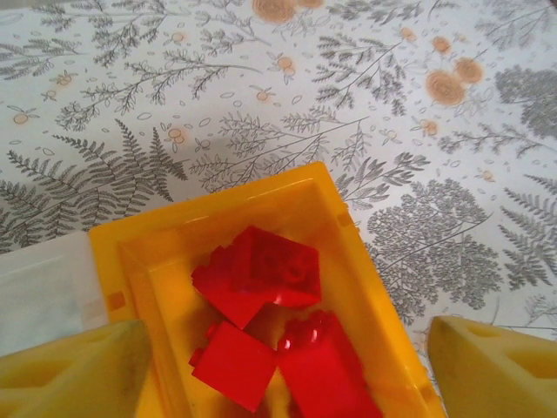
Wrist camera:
- in the photo, does the orange bin @ (148, 252) have to go down or up to get to the red lego @ (237, 365)?
= down
- The red lego @ (237, 365) is the destination. Which way should the orange bin @ (148, 252) be pushed: left or right?
= right
- Would 0.1 metres of travel straight ahead put the fingertips further forward than the orange bin @ (148, 252)?
= yes
